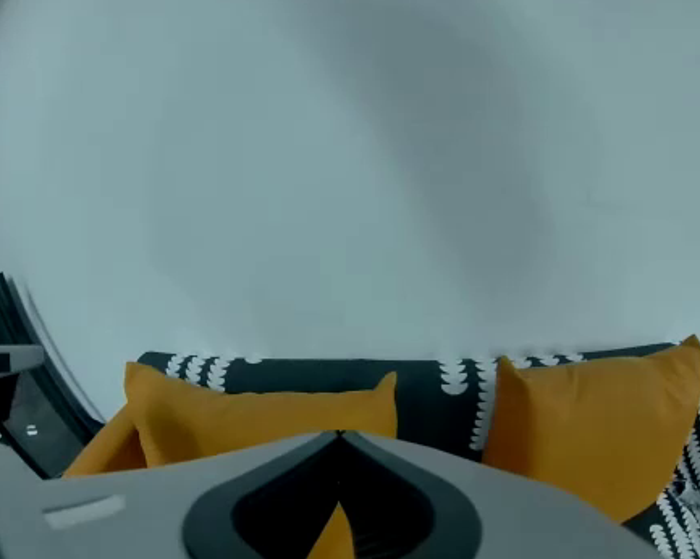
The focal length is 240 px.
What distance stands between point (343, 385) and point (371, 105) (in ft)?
1.37

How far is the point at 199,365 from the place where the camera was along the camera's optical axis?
43.1 centimetres

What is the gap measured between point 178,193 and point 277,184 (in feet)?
0.62

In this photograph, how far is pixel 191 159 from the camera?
352mm

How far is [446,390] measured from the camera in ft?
1.15

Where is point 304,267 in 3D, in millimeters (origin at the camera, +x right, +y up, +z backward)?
(-72, 20, -391)

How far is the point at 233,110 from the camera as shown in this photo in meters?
0.32

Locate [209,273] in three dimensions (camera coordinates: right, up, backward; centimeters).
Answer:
(-25.7, 1.6, -41.7)

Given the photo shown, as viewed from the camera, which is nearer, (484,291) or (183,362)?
(484,291)

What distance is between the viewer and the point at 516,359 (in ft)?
1.19

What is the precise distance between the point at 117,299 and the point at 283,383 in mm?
492

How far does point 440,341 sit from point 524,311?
6.06 inches

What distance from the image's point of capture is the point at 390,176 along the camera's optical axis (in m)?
0.33

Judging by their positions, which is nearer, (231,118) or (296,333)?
(231,118)

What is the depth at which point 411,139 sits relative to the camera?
312 mm

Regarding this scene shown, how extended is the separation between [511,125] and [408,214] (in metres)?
0.20

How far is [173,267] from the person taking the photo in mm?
423

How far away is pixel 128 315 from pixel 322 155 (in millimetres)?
591

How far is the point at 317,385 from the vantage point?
1.270 ft

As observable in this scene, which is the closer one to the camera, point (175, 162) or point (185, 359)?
point (175, 162)

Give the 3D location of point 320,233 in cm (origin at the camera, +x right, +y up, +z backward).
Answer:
(-4.3, 7.0, -37.0)
